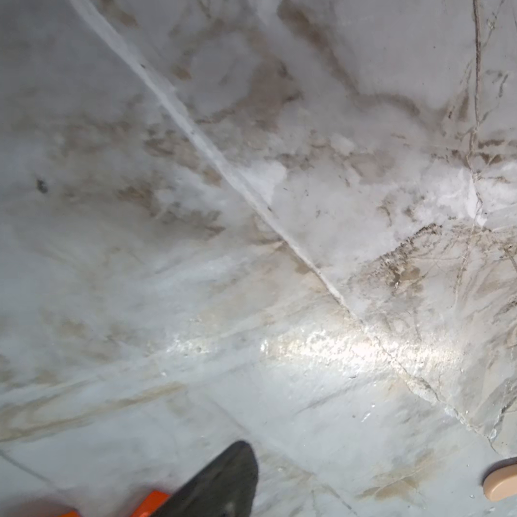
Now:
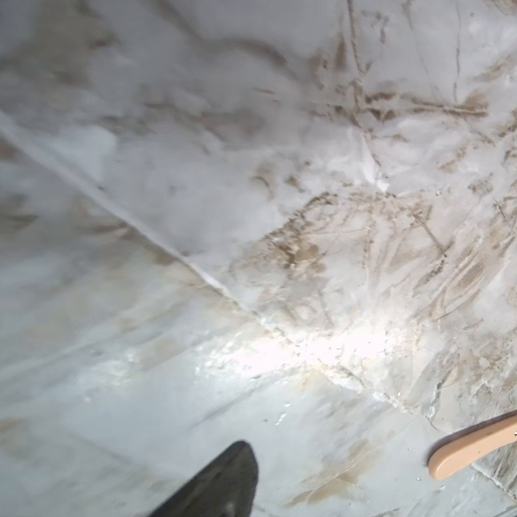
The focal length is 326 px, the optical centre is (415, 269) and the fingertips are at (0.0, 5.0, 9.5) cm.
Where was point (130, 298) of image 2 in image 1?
[274, 298]
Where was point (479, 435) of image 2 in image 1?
out of view
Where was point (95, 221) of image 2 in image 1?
[261, 235]
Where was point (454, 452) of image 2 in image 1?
[509, 477]
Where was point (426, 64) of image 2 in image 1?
out of view
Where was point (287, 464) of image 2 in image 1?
[363, 458]
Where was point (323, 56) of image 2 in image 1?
[450, 108]
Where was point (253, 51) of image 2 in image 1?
[396, 104]
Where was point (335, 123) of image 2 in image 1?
[450, 164]
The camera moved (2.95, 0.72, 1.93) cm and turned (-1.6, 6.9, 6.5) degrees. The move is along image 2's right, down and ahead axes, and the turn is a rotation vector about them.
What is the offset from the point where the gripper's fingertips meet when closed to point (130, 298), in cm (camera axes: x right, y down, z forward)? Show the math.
In image 1: (274, 298)
Lens distortion: small
Without the rotation = (274, 298) rotated by (1.6, -6.9, -6.5) degrees = (229, 309)
Parallax in x = 229 − 130 = 99 px
Pixels from centre = 229 − 415 = -186 px
Depth = (focal length × move right − pixels from centre × move ahead) / parallax = (326 × 2.95 − (-186) × 1.93) / 99 = (961.7 − (-358.98)) / 99 = 1320.68 / 99 = 13.3 cm
Right of the camera = (x − centre x) × depth / focal length = (130 − 415) × 13.3 / 326 = -11.6 cm
Down from the camera = (y − centre y) × depth / focal length = (298 − 269) × 13.3 / 326 = 1.2 cm
From the fingertips = (right, down, depth) − fingertips = (-11.6, 1.2, 13.3) − (0.0, 5.0, 9.5) = (-11.6, -3.8, 3.8) cm
Would the fingertips close on that exact spot? no
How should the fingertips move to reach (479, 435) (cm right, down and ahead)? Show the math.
In image 1: out of view, so can't triangulate
Depth by eye ≈ 26.2 cm
Right of the camera ≈ 5.1 cm
Down from the camera ≈ 12.5 cm
From the fingertips = (right, down, depth) − fingertips = (5.1, 12.5, 26.2) − (0.0, 5.0, 9.5) = (5.1, 7.5, 16.7) cm
Would the fingertips close on that exact spot? no
